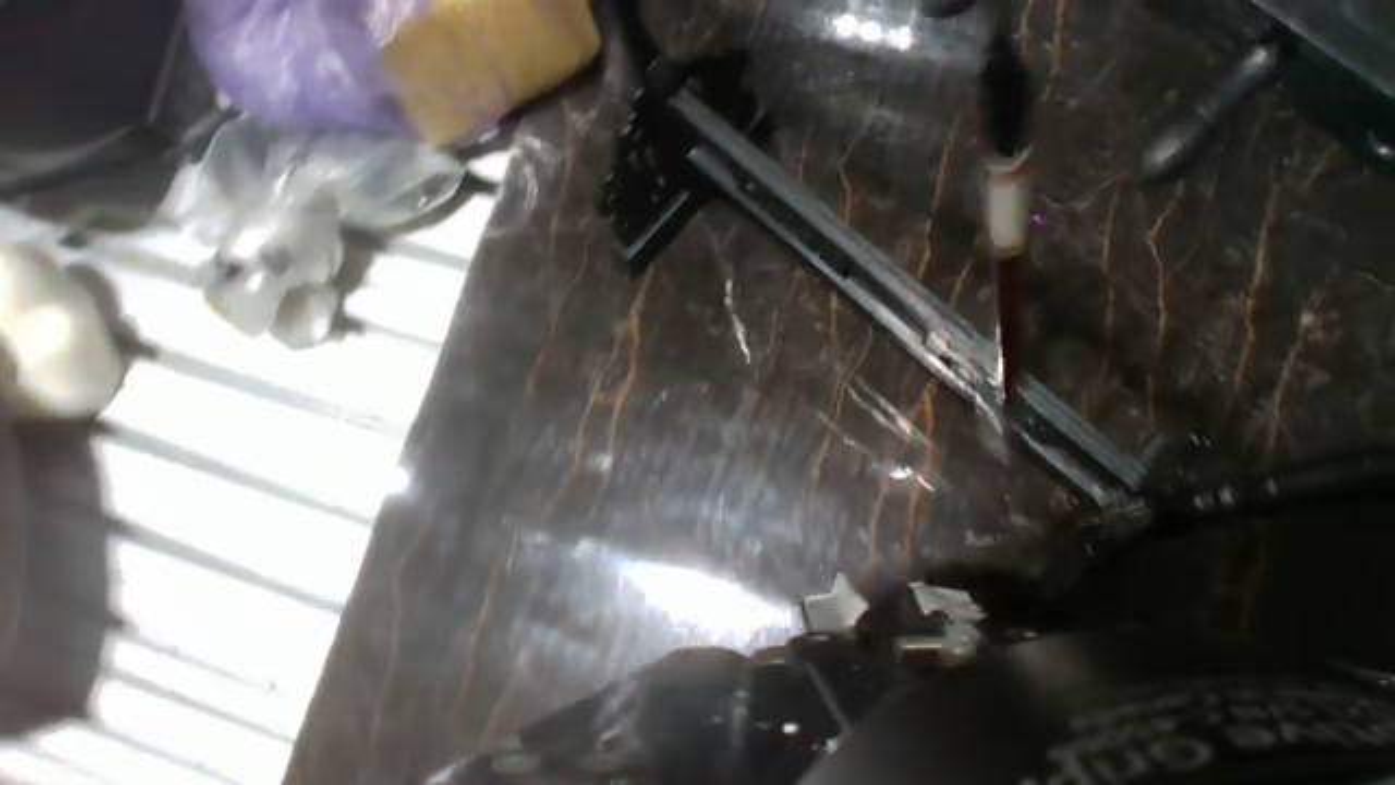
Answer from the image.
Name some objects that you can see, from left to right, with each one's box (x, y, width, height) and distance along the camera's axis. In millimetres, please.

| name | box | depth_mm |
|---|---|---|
| clear plastic bag | [161, 118, 303, 231] | 455 |
| clear plastic bag | [185, 0, 414, 146] | 443 |
| purple plastic bag | [187, 0, 242, 137] | 442 |
| yellow sponge | [379, 0, 220, 146] | 446 |

